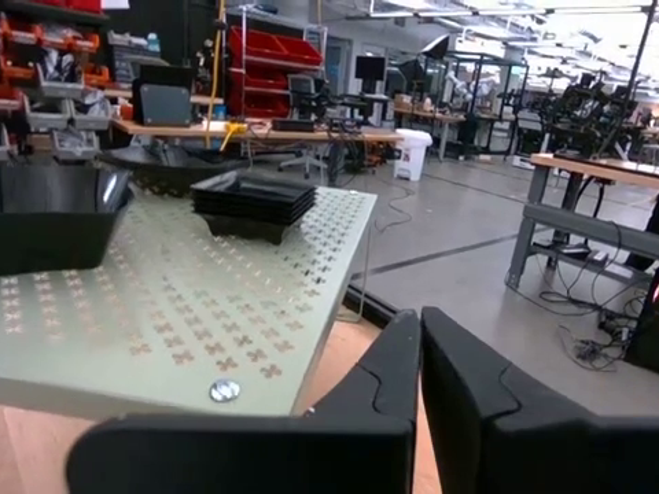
Q: how far past the spot at pixel column 658, row 277 is the spot at pixel column 492, row 276, depth-wise
a) 2.34 meters
b) 0.86 meters
c) 0.53 meters
d) 1.42 meters
A: b) 0.86 meters
Q: what is distance of the spot at pixel column 567, row 310 to the camera
a) 1.43 meters
b) 4.40 meters
c) 2.51 meters
d) 0.82 meters
A: c) 2.51 meters
Q: Depth check: is the spot at pixel column 80, row 133 in front of the spot at pixel column 497, row 109 from the camera's point of view?
a) No
b) Yes
A: b) Yes
Q: distance camera the spot at pixel column 453, row 66
a) 2.30 meters
b) 1.11 meters
c) 4.78 meters
d) 0.53 meters
A: c) 4.78 meters
Q: How far does the camera sit from the spot at pixel column 360, row 165?
a) 7.21 meters
b) 3.10 meters
c) 4.73 meters
A: c) 4.73 meters
Q: How much distance lies between the spot at pixel column 453, row 66 and the spot at pixel column 492, row 276, point to point?
a) 1.28 meters
b) 1.94 meters
c) 4.43 meters
d) 2.93 meters
A: d) 2.93 meters
